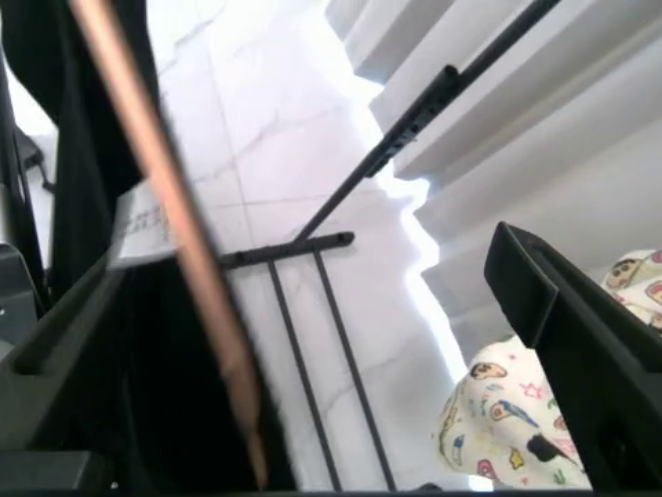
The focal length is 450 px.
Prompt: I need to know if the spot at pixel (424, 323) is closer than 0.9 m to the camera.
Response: No.

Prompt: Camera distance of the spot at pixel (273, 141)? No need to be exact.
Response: Somewhere near 1.4 m.

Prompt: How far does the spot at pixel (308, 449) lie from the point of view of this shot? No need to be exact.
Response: It's about 1.1 m away.

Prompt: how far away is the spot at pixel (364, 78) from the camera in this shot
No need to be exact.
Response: The depth is 1.6 m.

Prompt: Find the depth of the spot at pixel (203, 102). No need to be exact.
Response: Maybe 1.4 m.

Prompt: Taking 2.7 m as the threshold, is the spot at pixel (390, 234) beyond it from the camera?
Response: No.

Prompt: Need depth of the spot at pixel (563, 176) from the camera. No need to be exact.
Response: 1.1 m from the camera.

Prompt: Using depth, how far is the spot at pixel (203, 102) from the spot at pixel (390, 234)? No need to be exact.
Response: roughly 0.7 m

